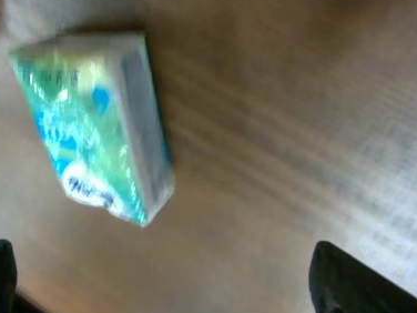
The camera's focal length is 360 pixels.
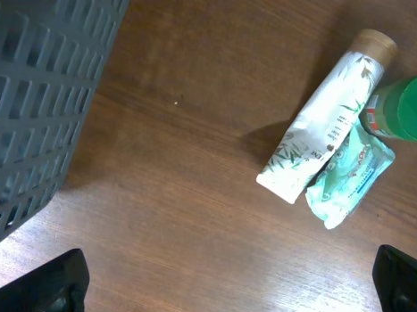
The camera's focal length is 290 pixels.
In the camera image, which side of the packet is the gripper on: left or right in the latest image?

left

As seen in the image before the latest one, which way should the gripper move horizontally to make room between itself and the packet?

right

